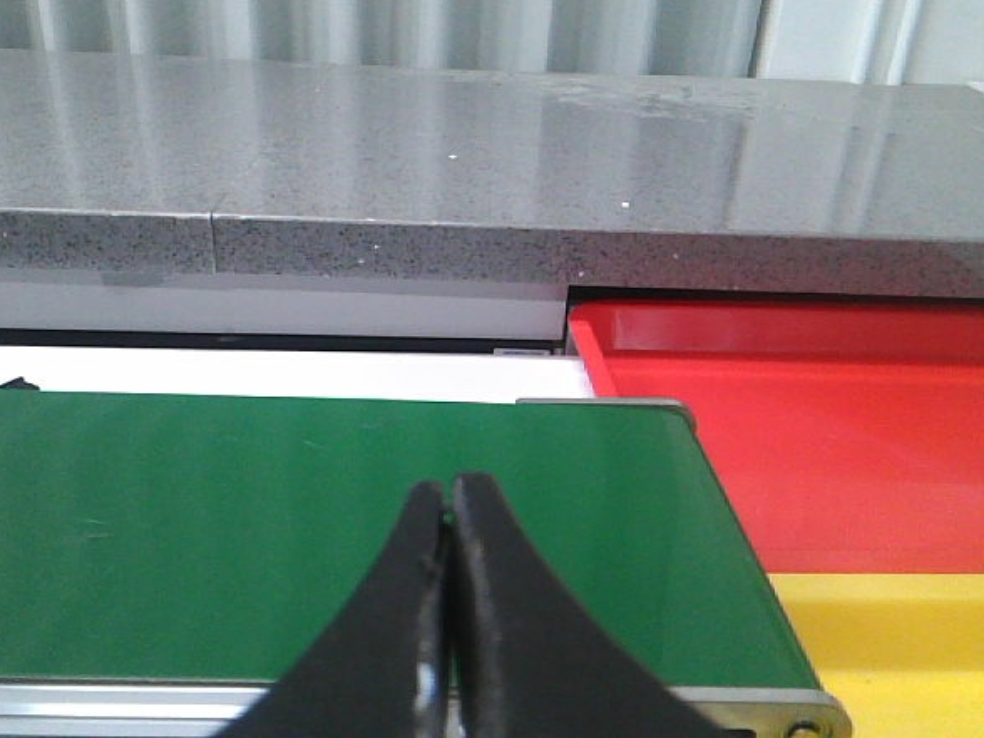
- How far is the red tray at 782,419 beyond where the jaws currently end, along the gripper axis?
A. 153 mm
B. 70 mm
C. 332 mm
- C
- What's the remaining forward stroke to the yellow tray at 901,638?
A. 43 mm
B. 156 mm
C. 82 mm
- B
- Aligning with the yellow tray at 901,638. Lateral correction? Vertical correction?
A. 170 mm left / 154 mm up
B. 170 mm right / 154 mm down
C. 170 mm left / 154 mm down
D. 170 mm right / 154 mm up
- B
- Where is the red tray at 782,419 left-right relative to the gripper fingers, and how far?
A. 191 mm right
B. 191 mm left
- A
